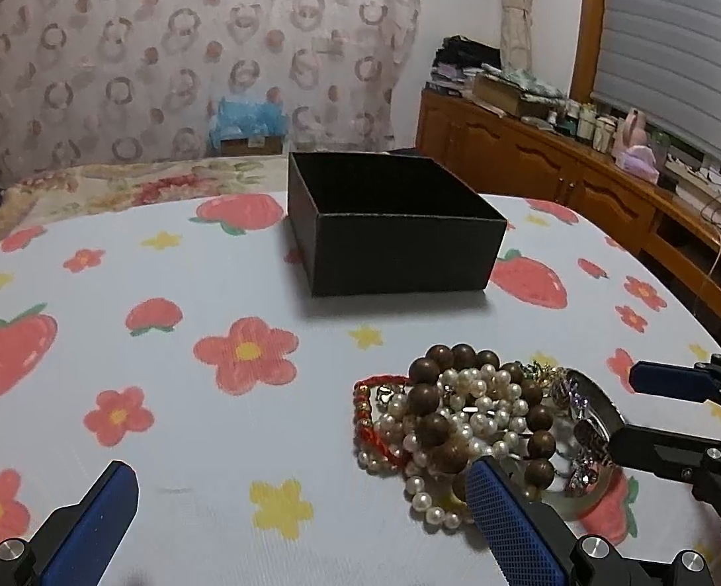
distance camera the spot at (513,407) 6.7 in
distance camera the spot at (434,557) 5.2 in
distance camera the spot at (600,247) 16.3 in
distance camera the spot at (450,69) 77.9 in
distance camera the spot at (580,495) 6.0 in
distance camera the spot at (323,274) 9.6 in
